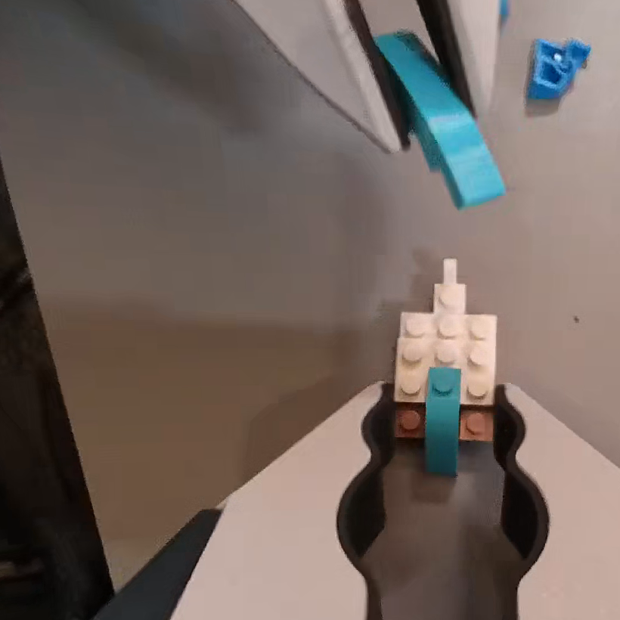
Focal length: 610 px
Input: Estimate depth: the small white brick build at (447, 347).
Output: Close to 14.3 centimeters.
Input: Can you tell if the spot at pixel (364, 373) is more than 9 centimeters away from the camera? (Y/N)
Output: Y.
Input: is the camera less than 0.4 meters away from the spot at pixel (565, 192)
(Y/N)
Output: Y.
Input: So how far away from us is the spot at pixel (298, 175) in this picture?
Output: I'd estimate 18.5 centimeters.
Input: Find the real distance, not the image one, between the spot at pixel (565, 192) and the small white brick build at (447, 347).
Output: Close to 5.9 centimeters.
